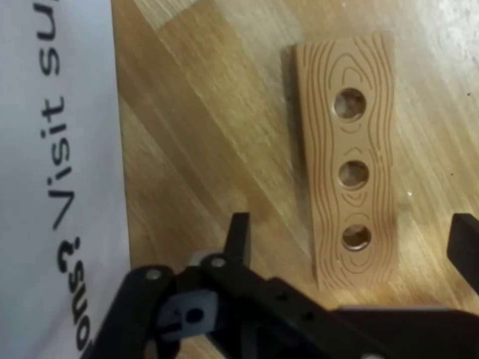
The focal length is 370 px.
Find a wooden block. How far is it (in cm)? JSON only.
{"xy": [351, 144], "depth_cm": 14.9}
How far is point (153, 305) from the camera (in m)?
0.094
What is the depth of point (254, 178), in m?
0.166
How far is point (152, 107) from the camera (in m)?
0.155
